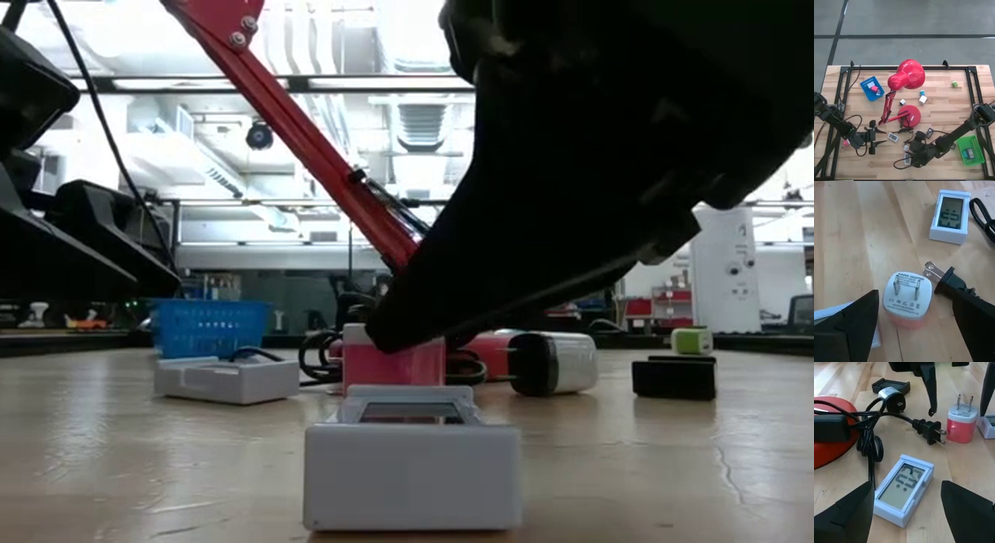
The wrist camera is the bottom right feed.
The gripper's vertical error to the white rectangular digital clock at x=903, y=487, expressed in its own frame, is 2.3 cm down.
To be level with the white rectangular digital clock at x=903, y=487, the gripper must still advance 3.9 cm.
